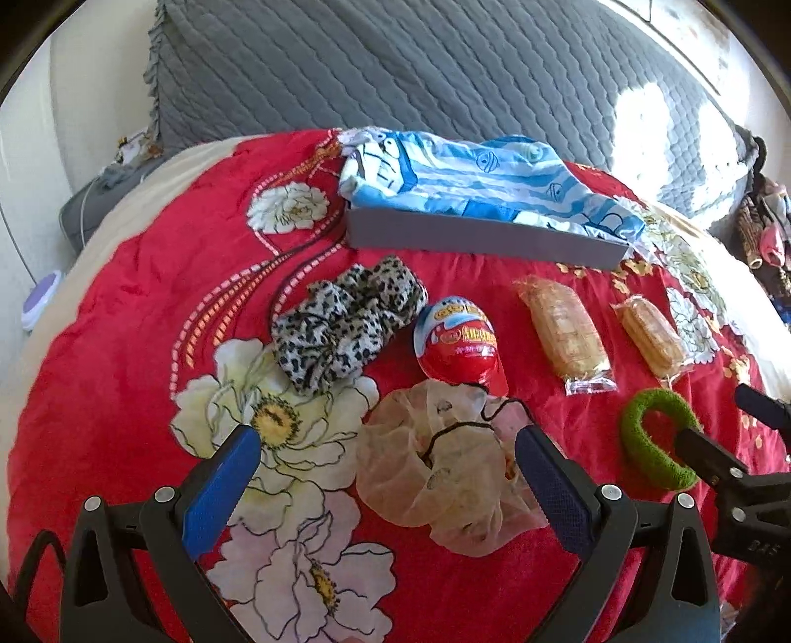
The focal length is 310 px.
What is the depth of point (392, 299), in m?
0.186
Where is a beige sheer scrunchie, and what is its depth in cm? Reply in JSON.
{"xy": [445, 474], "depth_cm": 11.3}
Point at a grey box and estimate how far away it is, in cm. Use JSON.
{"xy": [484, 242], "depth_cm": 24.7}
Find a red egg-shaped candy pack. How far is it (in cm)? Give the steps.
Position in the image: (457, 341)
Opposite edges: (417, 360), (497, 341)
Size in the image = sqrt((497 - 417)^2 + (360 - 341)^2) = 82 px
Physical size: about 4.7 cm
Distance from the camera = focal length * physical size / size in the image = 310 * 4.7 / 82 = 17.8 cm
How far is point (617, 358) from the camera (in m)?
0.197
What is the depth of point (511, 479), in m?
0.118
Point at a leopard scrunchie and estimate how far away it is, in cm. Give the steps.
Position in the image: (346, 322)
Opposite edges: (286, 375), (406, 265)
Size in the image = sqrt((406 - 286)^2 + (375 - 265)^2) = 163 px
Physical size: about 10.0 cm
Distance from the camera = focal length * physical size / size in the image = 310 * 10.0 / 163 = 19.0 cm
